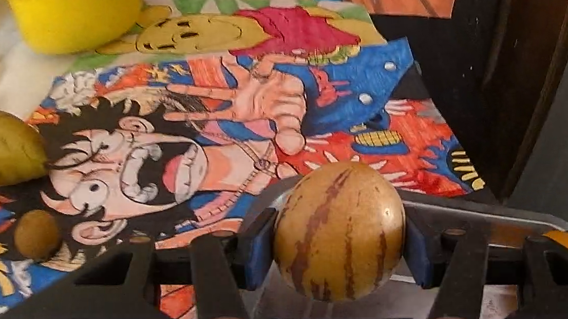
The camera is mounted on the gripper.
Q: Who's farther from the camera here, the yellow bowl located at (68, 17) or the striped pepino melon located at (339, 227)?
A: yellow bowl
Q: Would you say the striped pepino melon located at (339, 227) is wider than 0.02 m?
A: yes
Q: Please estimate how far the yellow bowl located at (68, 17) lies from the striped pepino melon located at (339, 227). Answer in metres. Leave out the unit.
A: 0.385
